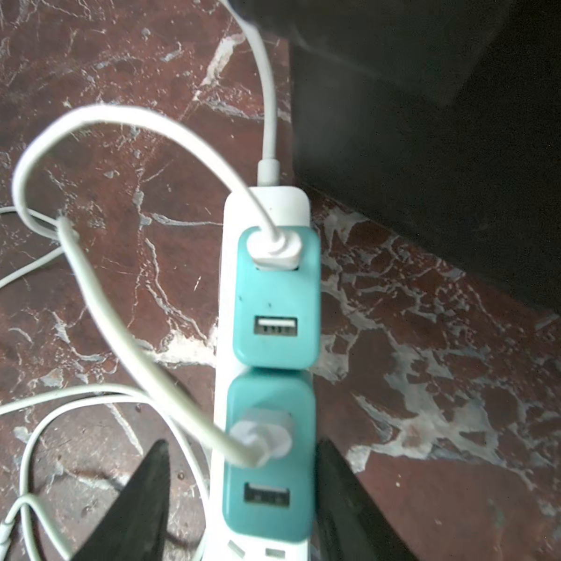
Need the vertical delta between the gripper's pointing axis and the strip at (277, 203) in gripper coordinates. up: 5.1 centimeters
How far should you strafe to line up with the teal charger at (293, 466)? right: 1.4 centimeters
What's the approach-axis offset to the strip at (277, 203) from the fingertips? 8.1 centimeters
Operator question: is the strip at (277, 203) to the gripper's left in this view? Yes or no? no
